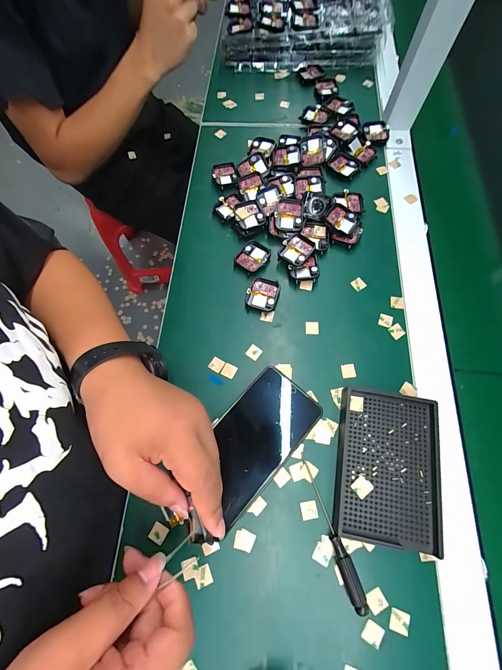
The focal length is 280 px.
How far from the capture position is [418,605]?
0.249m

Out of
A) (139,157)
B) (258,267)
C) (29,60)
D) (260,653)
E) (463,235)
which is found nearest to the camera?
(260,653)

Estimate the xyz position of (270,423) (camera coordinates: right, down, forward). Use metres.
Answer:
(0.020, 0.092, 0.295)

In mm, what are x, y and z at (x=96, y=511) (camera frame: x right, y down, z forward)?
(-139, 158, 255)

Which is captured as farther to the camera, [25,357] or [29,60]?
[29,60]

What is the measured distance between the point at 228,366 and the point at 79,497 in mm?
181

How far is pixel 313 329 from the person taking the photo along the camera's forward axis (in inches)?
13.59

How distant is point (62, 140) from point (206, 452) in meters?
0.608

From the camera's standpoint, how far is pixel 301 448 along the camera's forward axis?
0.297 metres

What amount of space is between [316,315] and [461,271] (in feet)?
2.554

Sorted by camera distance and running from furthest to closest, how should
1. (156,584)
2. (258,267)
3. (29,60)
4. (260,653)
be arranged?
(29,60) → (258,267) → (260,653) → (156,584)

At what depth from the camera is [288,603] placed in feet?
0.830

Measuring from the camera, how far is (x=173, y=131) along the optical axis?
72.8cm

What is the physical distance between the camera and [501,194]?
4.603 feet

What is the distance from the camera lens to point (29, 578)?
0.644ft

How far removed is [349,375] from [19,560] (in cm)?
31.6

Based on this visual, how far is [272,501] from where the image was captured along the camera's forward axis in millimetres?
283

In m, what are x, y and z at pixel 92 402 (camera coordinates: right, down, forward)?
(-0.127, 0.054, 0.229)

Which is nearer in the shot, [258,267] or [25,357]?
[25,357]

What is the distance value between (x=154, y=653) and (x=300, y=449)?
18.2cm

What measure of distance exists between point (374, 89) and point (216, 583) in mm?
750

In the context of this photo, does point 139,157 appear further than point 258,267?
Yes

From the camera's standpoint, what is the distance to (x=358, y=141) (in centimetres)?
43.4
